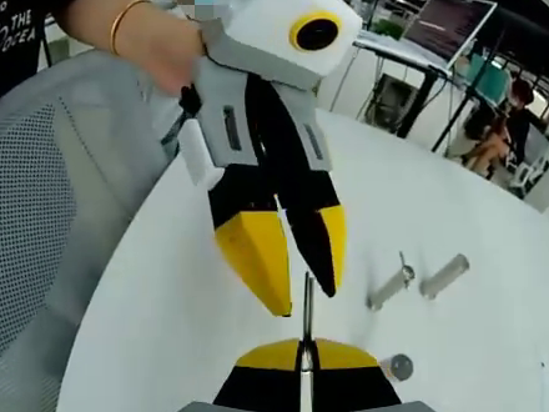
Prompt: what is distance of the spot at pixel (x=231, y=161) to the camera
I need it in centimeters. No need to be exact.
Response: 11 centimetres

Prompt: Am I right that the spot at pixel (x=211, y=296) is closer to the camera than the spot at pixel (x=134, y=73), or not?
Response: yes

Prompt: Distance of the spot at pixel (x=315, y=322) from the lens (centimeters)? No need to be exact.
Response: 21 centimetres

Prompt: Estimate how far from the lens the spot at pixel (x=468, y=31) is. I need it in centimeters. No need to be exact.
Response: 38 centimetres

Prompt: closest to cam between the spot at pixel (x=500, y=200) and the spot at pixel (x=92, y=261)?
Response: the spot at pixel (x=92, y=261)

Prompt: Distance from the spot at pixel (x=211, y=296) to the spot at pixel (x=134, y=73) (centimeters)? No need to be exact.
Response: 26 centimetres

